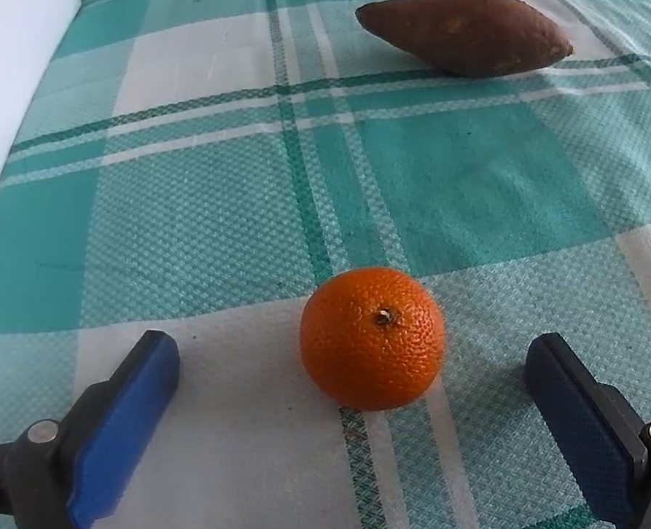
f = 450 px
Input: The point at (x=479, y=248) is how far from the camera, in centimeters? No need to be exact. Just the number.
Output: 13
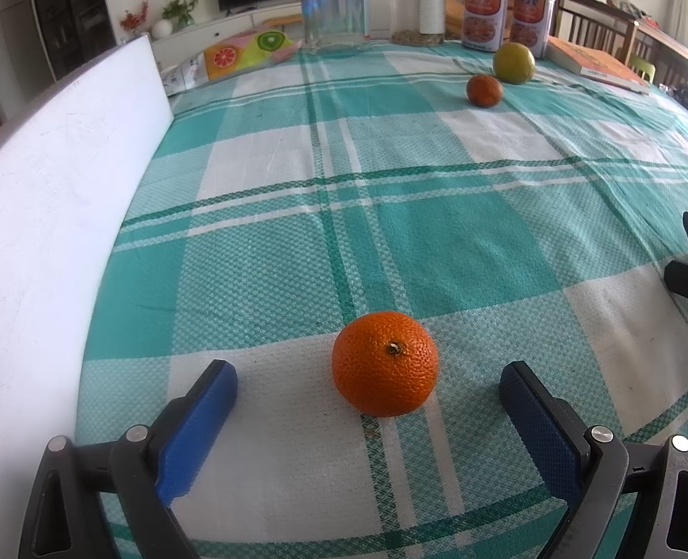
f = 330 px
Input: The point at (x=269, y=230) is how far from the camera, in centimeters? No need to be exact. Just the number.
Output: 16
